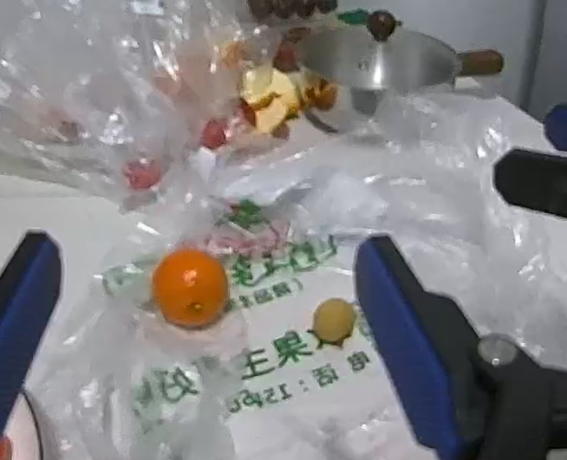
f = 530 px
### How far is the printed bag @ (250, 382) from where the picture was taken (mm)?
around 290mm

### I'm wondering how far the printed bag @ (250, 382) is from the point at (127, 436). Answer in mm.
around 74mm

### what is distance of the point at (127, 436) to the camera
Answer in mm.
around 252mm

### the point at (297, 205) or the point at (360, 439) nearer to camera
the point at (360, 439)

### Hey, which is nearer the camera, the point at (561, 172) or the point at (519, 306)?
the point at (561, 172)

